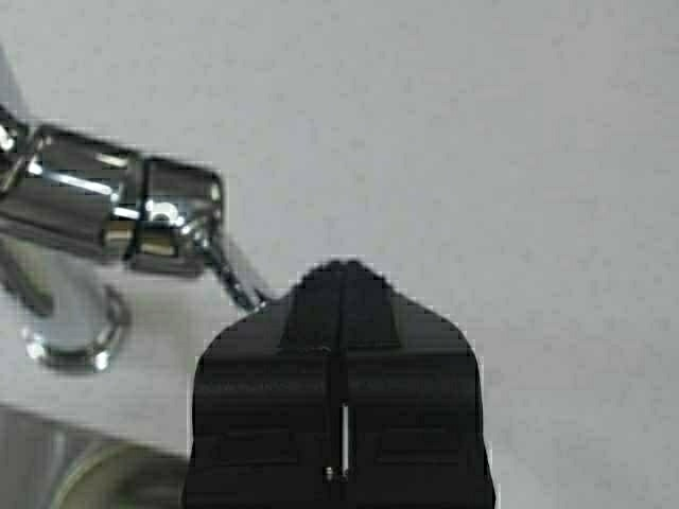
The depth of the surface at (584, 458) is 399 millimeters.
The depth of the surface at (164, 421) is 360 millimeters.
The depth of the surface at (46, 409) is 351 millimeters.
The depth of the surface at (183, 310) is 383 millimeters.
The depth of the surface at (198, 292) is 389 millimeters.
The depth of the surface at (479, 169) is 459 millimeters.
